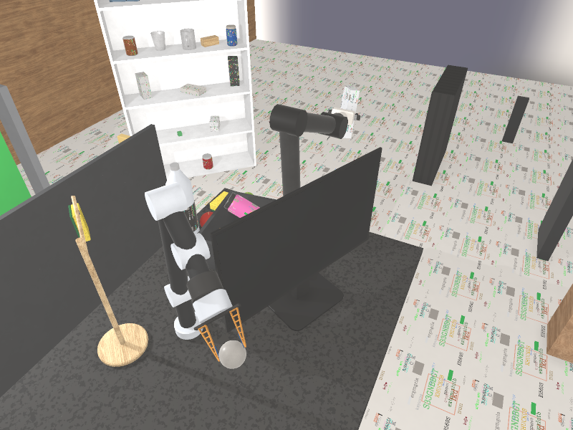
Between the monitor at (296, 245) and the ball at (232, 354), the greater distance from the camera belongs to the monitor.
Seen from the camera, of point (203, 223) and point (201, 269) the further one is point (203, 223).
Ranking point (157, 400) and point (349, 242) by depth, the farther comes out as point (349, 242).
From the viewpoint of this photo, point (557, 314) is 2.10 metres away.
Comparing how far point (173, 339) and point (3, 89) are from the camera, the farther is point (3, 89).
